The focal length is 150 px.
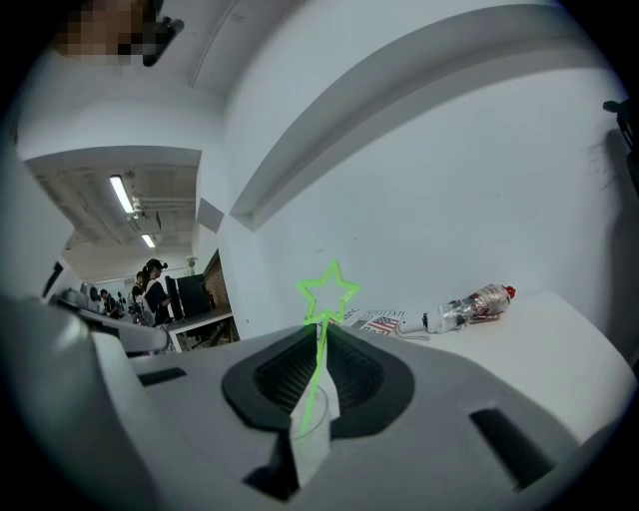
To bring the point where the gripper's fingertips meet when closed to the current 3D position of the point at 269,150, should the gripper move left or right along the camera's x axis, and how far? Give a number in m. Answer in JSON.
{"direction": "left", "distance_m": 0.203}

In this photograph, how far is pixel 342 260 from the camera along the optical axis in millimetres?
558

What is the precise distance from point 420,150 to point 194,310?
7.686 feet

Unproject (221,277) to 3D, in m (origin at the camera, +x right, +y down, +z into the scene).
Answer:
(-1.507, 0.405, 2.033)

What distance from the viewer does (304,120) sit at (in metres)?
0.428

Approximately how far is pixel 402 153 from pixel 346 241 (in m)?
0.338

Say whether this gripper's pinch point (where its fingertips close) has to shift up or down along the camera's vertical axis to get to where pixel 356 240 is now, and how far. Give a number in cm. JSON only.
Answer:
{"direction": "up", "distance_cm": 9.2}

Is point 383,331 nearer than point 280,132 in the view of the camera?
Yes

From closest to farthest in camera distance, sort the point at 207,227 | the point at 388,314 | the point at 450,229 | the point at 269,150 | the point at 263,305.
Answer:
1. the point at 450,229
2. the point at 388,314
3. the point at 269,150
4. the point at 263,305
5. the point at 207,227

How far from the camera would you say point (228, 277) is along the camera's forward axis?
3.391 ft

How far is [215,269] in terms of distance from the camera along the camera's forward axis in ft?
7.389

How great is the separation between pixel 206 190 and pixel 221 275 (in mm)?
1555

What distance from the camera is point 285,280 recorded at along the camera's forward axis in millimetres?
834

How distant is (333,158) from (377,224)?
1.020ft

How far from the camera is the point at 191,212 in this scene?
10.453 ft

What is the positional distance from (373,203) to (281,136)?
423 mm

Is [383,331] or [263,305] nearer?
[383,331]

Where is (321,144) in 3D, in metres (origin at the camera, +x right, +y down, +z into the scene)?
(0.007, -0.447, 0.550)

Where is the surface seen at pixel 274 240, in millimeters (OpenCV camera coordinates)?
(-272, -67, 864)

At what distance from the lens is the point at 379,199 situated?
436 millimetres

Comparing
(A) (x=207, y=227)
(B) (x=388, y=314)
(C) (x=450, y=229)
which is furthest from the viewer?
(A) (x=207, y=227)

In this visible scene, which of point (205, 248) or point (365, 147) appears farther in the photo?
point (205, 248)

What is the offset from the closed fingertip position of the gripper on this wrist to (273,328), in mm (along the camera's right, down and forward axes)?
(-315, 476, 829)

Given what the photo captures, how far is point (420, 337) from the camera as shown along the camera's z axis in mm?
284

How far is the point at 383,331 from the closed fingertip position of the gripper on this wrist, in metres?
0.300

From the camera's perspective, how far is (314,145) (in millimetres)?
573

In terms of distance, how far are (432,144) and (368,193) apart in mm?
241
